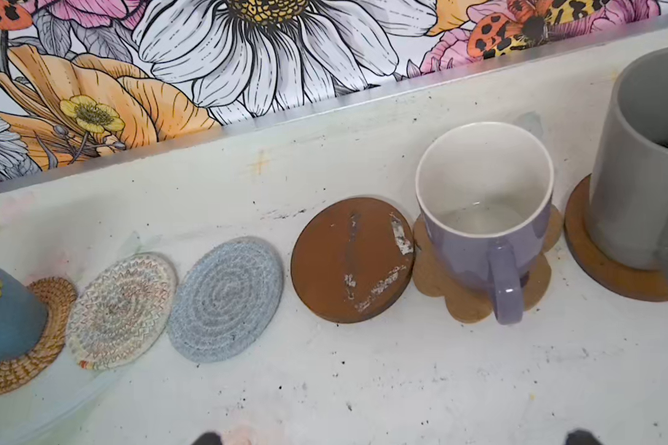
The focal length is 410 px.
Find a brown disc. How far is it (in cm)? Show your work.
Location: (353, 250)
Edges: (307, 306), (400, 213)
Size in pixels = √((400 − 307)² + (306 − 213)²) = 132 px
True size ≈ 10.8 cm
Depth = focal length × true size ÷ size in pixels = 410 × 10.8 ÷ 132 = 33.5 cm
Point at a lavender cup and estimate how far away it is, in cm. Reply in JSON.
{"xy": [484, 170], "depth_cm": 31.1}
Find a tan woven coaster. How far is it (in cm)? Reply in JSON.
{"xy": [54, 291], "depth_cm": 41.9}
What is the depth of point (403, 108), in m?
0.450
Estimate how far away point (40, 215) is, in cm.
49.4
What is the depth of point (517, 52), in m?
0.472
